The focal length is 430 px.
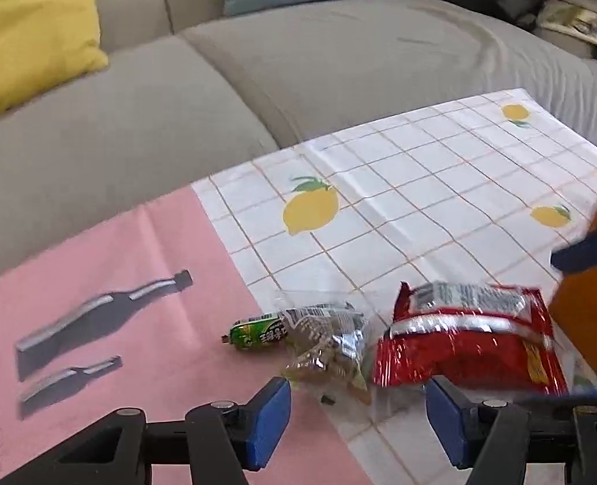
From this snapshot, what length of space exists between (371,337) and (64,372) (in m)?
0.234

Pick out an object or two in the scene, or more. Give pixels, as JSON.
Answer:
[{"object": "clear pack", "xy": [324, 351]}]

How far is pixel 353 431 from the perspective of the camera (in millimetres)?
241

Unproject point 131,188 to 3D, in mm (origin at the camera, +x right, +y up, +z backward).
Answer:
(-185, 62, -450)

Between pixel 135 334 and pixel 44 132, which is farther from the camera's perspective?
pixel 44 132

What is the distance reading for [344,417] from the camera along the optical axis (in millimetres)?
248

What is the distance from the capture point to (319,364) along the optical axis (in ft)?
0.776

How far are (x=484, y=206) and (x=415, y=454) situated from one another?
0.245m

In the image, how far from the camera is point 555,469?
20.1 cm

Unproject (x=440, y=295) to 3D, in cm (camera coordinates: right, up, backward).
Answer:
(9.2, -3.4, -26.9)

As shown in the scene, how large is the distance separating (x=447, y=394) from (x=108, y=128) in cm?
56.4

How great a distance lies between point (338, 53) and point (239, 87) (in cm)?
16.6

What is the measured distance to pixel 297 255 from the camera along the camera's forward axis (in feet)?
1.152

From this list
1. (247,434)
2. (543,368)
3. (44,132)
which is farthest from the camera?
(44,132)

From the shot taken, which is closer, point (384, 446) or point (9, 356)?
point (384, 446)

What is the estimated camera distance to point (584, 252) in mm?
176

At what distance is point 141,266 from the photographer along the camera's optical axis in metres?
0.360

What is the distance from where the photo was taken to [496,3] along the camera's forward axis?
32.78 inches
